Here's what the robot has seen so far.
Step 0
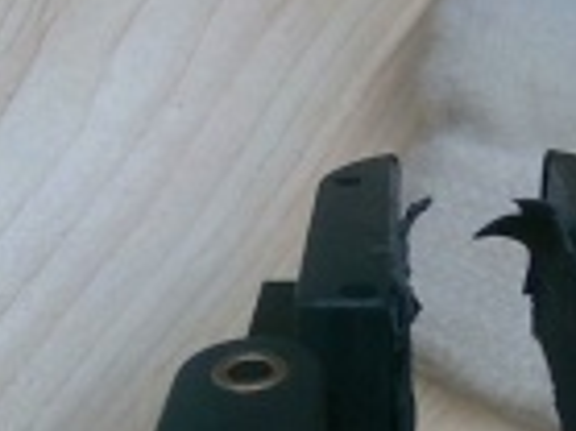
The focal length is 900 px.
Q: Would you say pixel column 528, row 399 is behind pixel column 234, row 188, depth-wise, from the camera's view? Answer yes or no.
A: no
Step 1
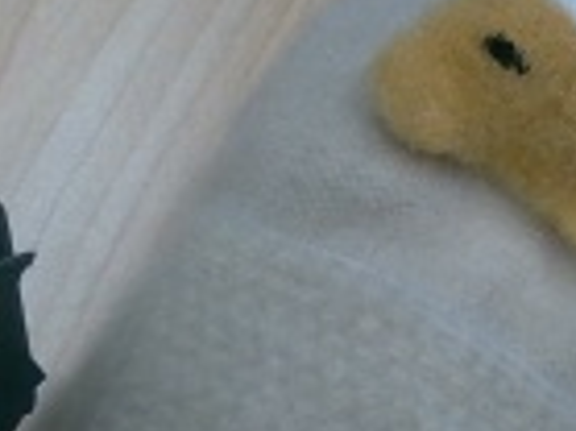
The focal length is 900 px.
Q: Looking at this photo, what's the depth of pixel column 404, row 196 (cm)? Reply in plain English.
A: It's 10.5 cm away.
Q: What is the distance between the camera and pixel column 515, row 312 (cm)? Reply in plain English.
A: The camera is 10.1 cm from pixel column 515, row 312.
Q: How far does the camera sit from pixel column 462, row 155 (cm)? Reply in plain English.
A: Depth: 10.5 cm.
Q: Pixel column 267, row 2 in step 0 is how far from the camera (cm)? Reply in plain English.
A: I'd say 22.9 cm.
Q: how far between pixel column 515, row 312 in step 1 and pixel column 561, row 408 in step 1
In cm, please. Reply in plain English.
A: Roughly 1.2 cm in a straight line.
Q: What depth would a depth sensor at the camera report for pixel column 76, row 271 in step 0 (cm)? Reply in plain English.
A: Estimated at 19.1 cm.
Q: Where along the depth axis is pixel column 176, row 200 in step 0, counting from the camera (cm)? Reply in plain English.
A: 20.1 cm.
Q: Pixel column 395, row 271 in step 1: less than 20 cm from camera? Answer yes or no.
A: yes
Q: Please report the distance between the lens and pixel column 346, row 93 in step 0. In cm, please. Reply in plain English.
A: Roughly 21.8 cm.
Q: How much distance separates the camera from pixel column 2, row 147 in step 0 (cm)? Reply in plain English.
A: About 20.4 cm.
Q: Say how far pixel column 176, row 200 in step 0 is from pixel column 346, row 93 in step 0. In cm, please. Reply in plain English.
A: Somewhere around 4.9 cm.
